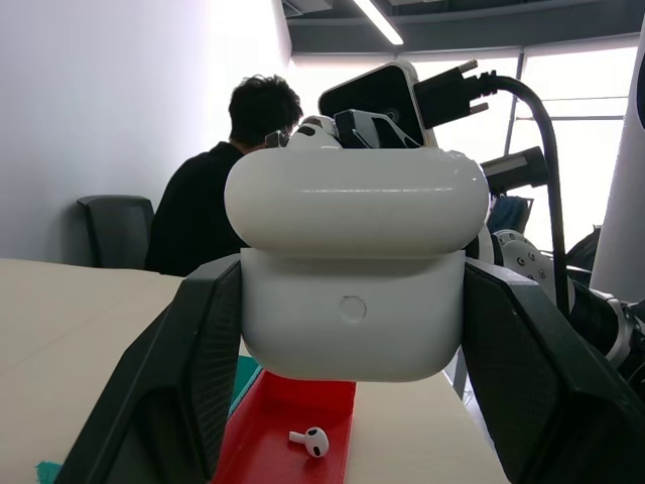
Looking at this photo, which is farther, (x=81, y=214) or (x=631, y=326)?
(x=81, y=214)

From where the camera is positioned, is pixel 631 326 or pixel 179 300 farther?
pixel 631 326

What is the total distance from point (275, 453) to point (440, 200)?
28.7cm

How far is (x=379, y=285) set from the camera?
0.280 feet

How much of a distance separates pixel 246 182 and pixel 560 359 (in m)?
0.063

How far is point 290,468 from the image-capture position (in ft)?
0.947

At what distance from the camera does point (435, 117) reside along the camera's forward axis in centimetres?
19.1

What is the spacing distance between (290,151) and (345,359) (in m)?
0.046

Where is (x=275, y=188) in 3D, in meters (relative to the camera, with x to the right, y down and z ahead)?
(-0.009, -0.011, 0.077)

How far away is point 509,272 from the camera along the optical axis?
0.277 feet

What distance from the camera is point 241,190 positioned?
0.261 feet

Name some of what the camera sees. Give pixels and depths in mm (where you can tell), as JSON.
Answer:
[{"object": "red tray", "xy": [267, 445], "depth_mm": 308}, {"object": "case", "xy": [354, 265], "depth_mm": 86}, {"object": "person", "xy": [217, 192]}]

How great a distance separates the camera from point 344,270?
0.086 meters

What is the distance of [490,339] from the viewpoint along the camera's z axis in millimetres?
79

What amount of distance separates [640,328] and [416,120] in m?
0.226

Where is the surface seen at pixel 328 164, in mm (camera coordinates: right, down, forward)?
(1, -16, 79)

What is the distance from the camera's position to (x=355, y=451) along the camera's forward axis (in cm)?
30.8

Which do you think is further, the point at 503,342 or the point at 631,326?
the point at 631,326
